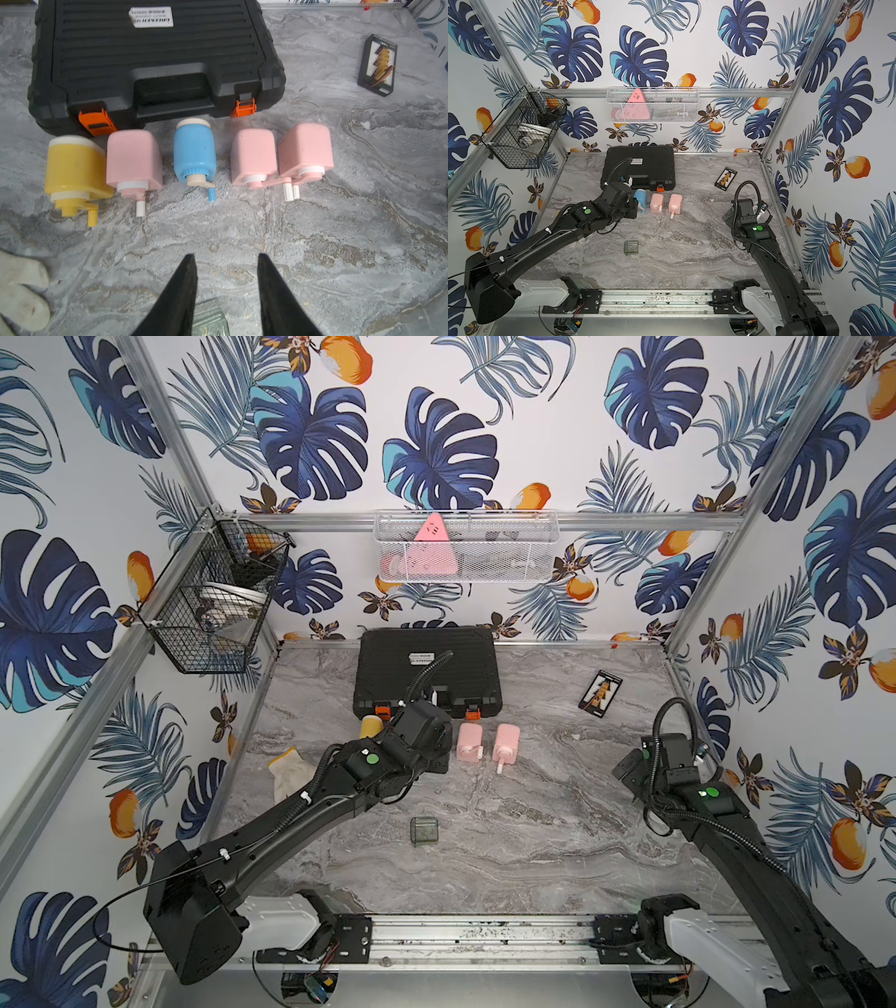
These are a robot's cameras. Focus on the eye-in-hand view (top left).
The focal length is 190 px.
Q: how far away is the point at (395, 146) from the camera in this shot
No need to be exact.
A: Looks like 14 inches.
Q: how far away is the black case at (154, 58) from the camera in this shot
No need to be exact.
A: Looks like 11 inches.
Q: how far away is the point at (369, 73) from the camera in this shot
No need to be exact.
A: Looks like 15 inches.
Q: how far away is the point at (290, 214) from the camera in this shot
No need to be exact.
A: Looks like 12 inches.
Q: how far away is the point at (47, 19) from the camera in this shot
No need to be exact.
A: Looks like 11 inches.
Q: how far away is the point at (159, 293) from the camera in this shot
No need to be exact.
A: Looks like 10 inches.
